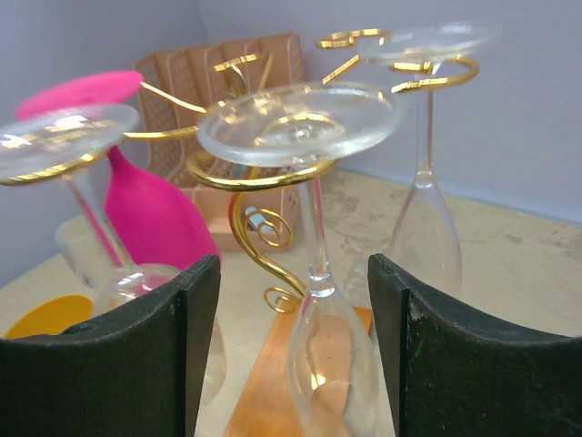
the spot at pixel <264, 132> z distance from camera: 11.8 cm
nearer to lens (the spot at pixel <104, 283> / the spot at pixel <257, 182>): the spot at pixel <257, 182>
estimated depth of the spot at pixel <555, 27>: 45.5 cm
